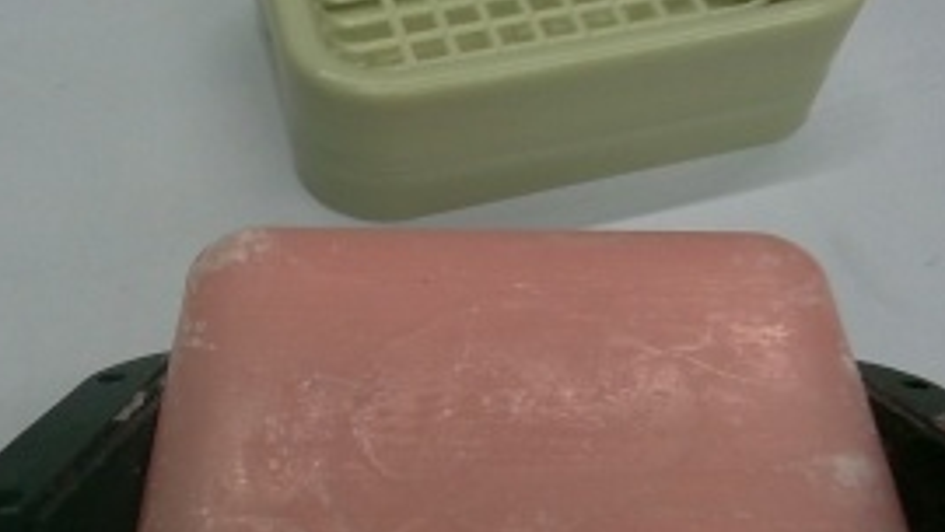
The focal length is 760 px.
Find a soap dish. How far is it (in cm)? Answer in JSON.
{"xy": [509, 61], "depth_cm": 13.8}
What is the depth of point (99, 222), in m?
0.159
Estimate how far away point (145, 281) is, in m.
0.152
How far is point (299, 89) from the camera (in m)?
0.142
